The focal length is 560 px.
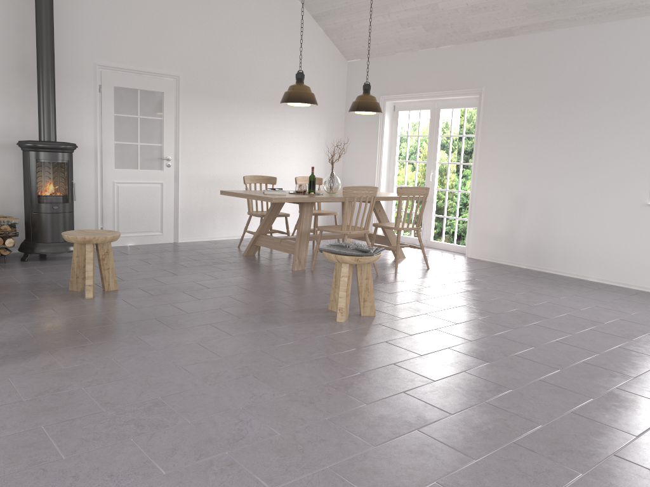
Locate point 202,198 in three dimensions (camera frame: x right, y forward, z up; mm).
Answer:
(-1600, 7331, 591)

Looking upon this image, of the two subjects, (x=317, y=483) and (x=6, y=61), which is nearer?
(x=317, y=483)

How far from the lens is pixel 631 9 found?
213 inches

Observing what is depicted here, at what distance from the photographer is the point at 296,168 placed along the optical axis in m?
8.25

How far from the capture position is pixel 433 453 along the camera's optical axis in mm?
2229

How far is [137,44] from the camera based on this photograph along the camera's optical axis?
6.52 m

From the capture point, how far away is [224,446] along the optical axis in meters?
2.21

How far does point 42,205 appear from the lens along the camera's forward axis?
18.3 feet

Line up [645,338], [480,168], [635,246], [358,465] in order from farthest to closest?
[480,168], [635,246], [645,338], [358,465]

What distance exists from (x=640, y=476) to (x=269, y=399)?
1.56 m

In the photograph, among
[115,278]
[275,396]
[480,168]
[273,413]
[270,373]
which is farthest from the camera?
[480,168]

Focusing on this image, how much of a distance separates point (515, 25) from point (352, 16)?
2264mm

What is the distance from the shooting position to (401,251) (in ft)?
22.3

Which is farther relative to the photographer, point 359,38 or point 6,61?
point 359,38

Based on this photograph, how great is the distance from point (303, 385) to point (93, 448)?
1035 millimetres

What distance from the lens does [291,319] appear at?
13.1ft

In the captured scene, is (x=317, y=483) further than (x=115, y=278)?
No

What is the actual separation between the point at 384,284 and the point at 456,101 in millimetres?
3253

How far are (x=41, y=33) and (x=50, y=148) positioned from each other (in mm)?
1117

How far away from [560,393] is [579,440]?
52 cm

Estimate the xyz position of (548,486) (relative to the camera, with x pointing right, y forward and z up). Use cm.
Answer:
(81, 204, -88)

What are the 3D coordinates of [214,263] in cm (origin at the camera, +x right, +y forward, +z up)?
(-117, 592, -21)

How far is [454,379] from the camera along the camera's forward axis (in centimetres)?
301
